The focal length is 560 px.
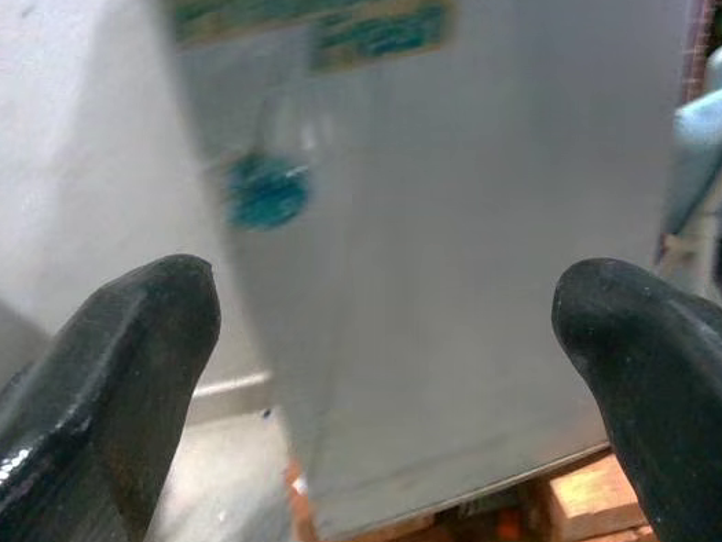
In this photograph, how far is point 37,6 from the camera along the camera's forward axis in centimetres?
76.9

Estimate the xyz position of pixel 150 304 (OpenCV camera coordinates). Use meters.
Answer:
(-0.028, 0.004, 0.074)

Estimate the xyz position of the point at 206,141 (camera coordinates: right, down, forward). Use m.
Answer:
(-0.119, -0.100, 0.425)

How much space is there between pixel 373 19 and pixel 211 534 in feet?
2.909

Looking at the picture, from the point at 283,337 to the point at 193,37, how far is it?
0.275 metres

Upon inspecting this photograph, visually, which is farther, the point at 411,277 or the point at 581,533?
the point at 581,533

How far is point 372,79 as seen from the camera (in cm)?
43.0

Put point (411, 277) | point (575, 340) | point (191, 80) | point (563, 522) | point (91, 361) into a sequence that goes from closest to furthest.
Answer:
point (91, 361)
point (575, 340)
point (191, 80)
point (411, 277)
point (563, 522)

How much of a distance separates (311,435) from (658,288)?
22.18 inches

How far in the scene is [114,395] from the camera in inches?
2.51

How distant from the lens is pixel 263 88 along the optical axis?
1.361 feet

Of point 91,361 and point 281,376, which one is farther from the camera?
point 281,376

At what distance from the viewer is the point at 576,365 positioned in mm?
98

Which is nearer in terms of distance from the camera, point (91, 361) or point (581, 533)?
point (91, 361)

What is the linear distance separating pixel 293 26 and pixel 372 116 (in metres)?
0.091

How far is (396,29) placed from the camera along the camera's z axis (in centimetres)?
41.6

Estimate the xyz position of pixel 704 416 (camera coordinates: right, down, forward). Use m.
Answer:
(0.041, 0.017, 0.068)

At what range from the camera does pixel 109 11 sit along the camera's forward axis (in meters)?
0.790

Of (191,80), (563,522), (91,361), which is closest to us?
(91,361)

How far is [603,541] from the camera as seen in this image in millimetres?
763

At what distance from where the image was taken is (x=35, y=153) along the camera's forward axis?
0.855 m

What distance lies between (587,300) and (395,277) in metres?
0.440

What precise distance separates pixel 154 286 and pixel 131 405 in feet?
0.058
